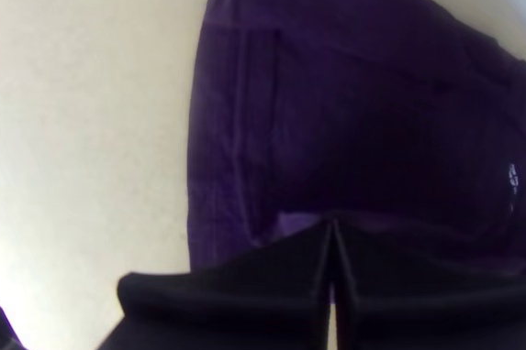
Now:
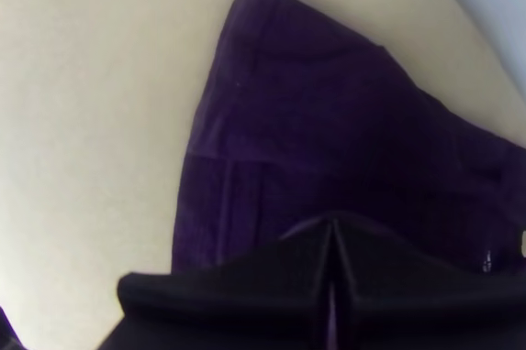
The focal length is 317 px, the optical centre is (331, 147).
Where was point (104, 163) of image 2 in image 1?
[122, 41]
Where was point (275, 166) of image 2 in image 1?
[288, 39]
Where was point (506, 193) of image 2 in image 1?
[518, 102]
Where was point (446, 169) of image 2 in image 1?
[454, 59]
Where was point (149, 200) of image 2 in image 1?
[165, 72]
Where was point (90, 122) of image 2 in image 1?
[110, 7]
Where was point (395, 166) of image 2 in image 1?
[403, 48]
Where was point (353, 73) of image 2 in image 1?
out of view
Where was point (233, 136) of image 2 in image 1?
[246, 3]
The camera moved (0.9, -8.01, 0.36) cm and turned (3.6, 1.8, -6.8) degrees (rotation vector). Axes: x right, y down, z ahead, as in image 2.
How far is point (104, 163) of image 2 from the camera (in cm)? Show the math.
Same point in image 1: (122, 41)
Lens distortion: too large to triangulate
Estimated depth ≈ 15.3 cm
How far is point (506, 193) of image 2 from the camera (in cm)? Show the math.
Same point in image 1: (518, 102)
Lens distortion: too large to triangulate
Estimated depth ≈ 43.4 cm
